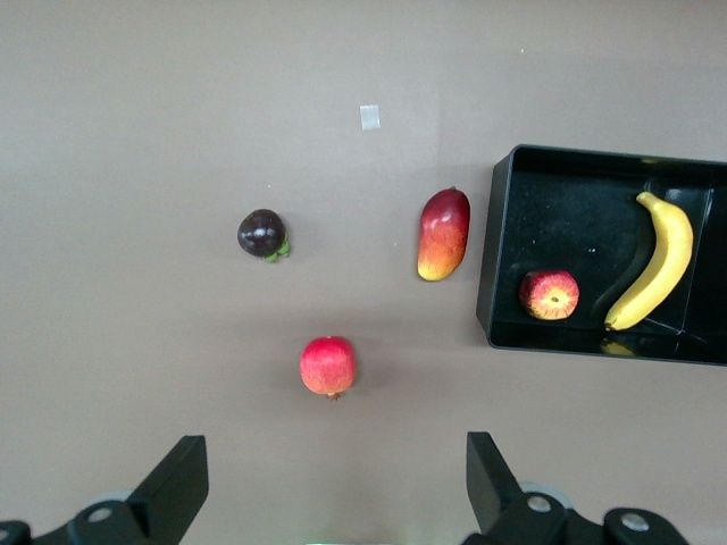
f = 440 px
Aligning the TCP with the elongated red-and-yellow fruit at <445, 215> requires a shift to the right.
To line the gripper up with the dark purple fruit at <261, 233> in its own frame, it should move 12.2 centimeters to the left and 8.3 centimeters up.
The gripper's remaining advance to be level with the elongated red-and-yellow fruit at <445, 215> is 39.5 centimeters.
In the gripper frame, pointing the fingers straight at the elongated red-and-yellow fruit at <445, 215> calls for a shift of 10.8 centimeters to the right and 10.6 centimeters up.
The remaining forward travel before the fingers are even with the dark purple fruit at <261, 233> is 39.6 centimeters.
